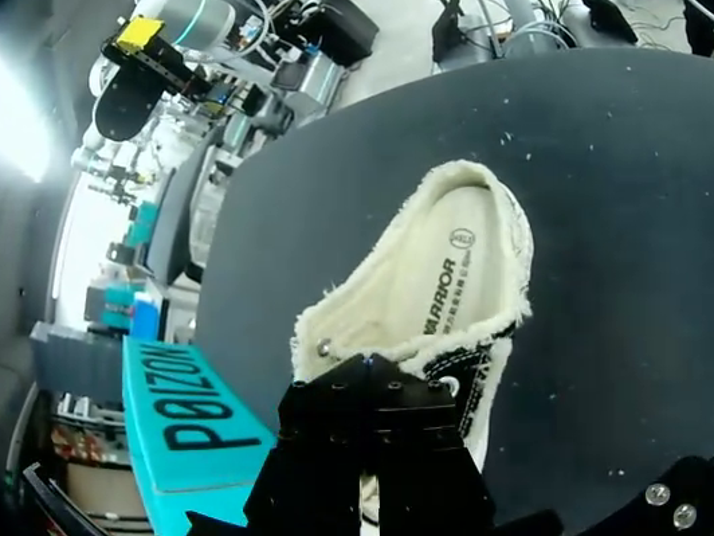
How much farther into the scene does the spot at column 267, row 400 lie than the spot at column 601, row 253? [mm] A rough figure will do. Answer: 176 mm
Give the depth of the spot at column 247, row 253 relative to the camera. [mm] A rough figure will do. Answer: 404 mm
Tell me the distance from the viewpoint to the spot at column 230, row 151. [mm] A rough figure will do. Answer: 2644 mm
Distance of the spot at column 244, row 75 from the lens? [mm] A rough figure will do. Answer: 1606 mm
